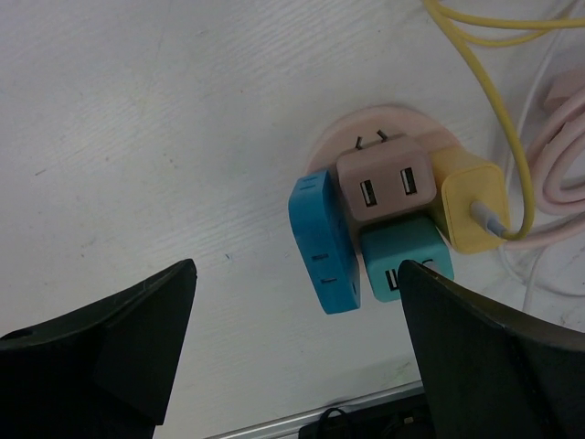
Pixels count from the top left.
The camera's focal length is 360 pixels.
1. From this camera angle, which side of the teal plug should you avoid searching to find the blue adapter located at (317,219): left or right?
1: left
2: right
2
2. Someone told to hand over the left one of the blue adapter and the teal plug, as seen in this photo, gives the blue adapter. Was that wrong?
1: no
2: yes
1
